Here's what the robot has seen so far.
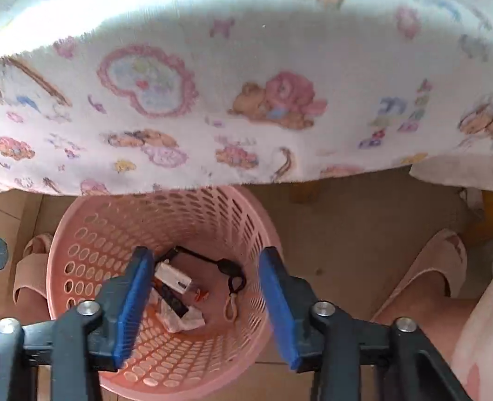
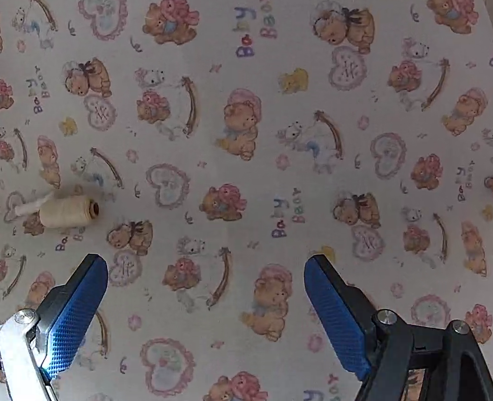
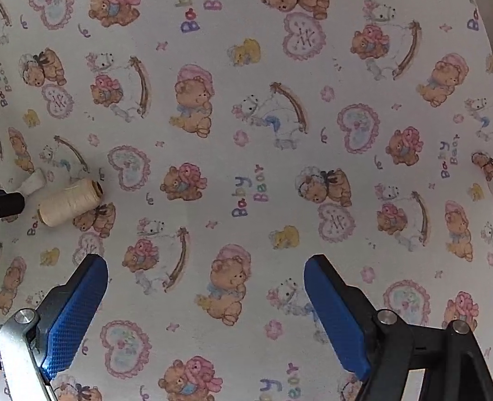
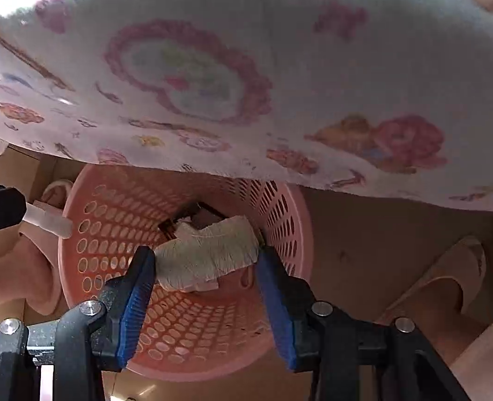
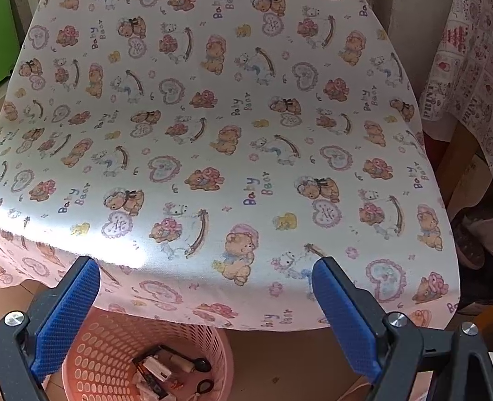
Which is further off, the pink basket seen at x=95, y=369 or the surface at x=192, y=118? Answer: the pink basket seen at x=95, y=369
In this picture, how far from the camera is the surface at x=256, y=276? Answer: 0.191 m
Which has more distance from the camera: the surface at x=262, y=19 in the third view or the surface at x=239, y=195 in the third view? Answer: the surface at x=239, y=195 in the third view
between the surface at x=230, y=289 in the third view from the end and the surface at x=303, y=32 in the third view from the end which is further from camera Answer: the surface at x=230, y=289 in the third view from the end
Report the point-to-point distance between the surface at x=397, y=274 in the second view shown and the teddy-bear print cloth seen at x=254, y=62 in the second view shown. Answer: 0.165 m
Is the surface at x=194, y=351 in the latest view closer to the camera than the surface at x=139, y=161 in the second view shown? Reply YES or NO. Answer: NO
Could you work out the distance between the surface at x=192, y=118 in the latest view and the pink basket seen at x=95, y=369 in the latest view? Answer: 0.425 m
